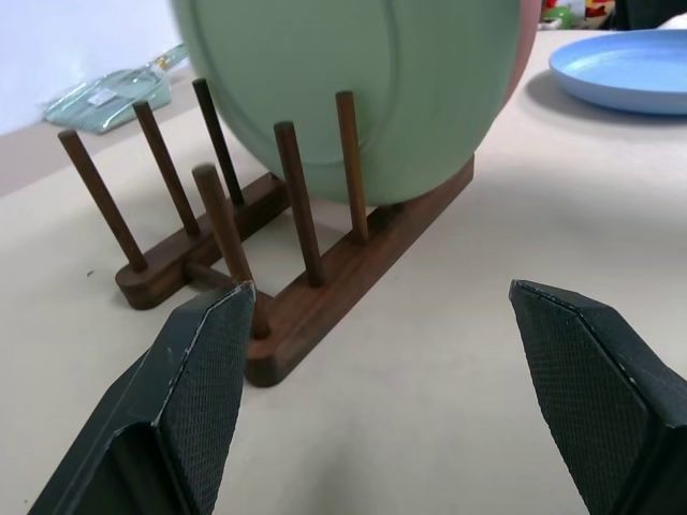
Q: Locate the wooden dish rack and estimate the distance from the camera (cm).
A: (310, 310), 19.8 centimetres
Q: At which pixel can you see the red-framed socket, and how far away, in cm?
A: red-framed socket not found
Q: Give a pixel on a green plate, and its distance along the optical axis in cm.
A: (429, 97), 18.0 centimetres
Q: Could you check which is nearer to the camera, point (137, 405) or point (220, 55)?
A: point (137, 405)
